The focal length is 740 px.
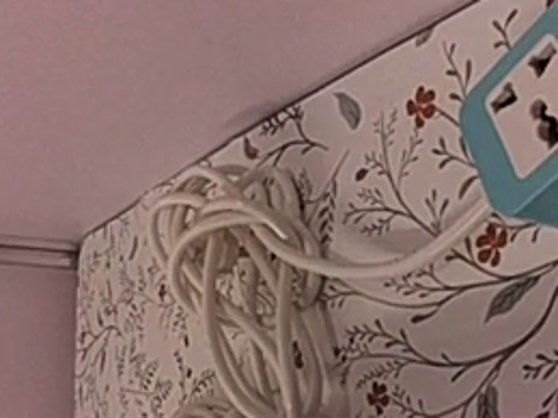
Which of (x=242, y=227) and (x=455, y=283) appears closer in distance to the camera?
(x=455, y=283)

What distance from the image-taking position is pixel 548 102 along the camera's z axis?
0.205 m

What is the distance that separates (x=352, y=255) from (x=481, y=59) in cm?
11.1

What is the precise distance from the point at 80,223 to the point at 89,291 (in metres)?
0.082

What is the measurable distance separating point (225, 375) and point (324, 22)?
0.545 ft

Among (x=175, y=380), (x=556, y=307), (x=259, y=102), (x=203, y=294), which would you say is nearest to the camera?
(x=556, y=307)

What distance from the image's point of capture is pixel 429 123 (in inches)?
11.88

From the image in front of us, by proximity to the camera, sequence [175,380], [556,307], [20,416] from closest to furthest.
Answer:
[556,307] → [175,380] → [20,416]

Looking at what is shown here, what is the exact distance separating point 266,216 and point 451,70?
0.373 feet

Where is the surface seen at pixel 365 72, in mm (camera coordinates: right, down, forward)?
(41, -66, 350)

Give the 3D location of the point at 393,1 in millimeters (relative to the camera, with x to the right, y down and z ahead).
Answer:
(46, -86, 293)

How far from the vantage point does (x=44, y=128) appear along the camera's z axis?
1.501 ft

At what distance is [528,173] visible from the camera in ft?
0.684

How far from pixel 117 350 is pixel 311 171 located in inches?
13.98

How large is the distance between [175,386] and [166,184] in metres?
0.161

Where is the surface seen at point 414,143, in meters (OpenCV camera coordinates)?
(0.057, -0.028, 0.309)

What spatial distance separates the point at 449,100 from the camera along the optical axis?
292mm

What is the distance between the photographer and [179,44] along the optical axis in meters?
0.341

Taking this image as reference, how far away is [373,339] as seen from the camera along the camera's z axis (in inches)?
12.44

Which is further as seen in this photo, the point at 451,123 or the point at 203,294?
the point at 203,294

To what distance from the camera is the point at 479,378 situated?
256mm

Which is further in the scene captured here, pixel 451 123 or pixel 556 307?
pixel 451 123

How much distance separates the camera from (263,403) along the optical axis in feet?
1.090
